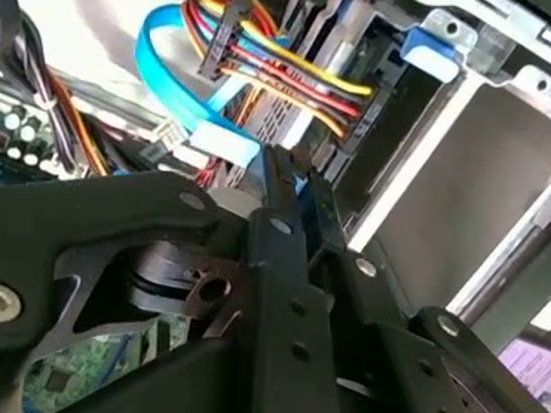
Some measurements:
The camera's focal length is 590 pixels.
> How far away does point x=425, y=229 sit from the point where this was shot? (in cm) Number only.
28.5
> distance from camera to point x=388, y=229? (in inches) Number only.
12.5
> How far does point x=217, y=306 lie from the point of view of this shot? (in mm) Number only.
108
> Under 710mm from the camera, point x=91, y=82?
yep
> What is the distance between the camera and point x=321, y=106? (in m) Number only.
0.179
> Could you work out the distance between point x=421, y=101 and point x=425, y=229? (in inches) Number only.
4.3
